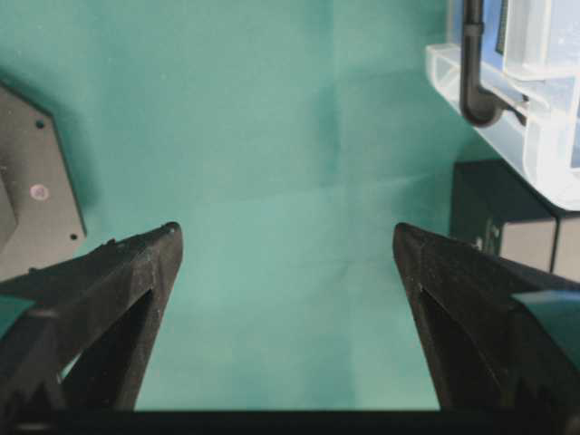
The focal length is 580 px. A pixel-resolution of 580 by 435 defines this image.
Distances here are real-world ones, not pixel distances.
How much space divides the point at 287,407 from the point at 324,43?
0.313 meters

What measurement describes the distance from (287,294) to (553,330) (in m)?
0.358

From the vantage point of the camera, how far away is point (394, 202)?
415 mm

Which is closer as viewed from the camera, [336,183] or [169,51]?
[169,51]

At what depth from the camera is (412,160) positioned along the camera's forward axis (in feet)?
1.313

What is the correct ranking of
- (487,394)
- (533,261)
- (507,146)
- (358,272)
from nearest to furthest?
(487,394) < (507,146) < (533,261) < (358,272)

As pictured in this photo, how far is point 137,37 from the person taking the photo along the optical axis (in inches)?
13.60

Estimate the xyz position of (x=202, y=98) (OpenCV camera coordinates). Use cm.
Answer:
(-4.9, -7.3, 36.6)

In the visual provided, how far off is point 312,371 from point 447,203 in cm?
18.1

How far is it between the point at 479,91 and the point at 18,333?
9.50 inches

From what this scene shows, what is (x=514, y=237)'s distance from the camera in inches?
13.14

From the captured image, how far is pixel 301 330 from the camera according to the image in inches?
18.22

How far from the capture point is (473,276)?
0.117 meters

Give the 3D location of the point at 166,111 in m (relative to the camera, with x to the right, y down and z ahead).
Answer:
(-0.073, -0.065, 0.369)

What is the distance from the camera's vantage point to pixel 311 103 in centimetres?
37.4

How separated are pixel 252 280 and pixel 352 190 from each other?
102mm

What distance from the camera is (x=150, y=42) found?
1.140ft

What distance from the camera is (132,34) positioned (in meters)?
0.345

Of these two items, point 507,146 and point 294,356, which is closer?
point 507,146

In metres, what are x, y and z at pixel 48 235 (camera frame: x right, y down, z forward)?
(-0.154, 0.015, 0.383)

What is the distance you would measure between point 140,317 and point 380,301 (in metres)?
0.334

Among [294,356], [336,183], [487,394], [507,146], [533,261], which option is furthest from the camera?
[294,356]
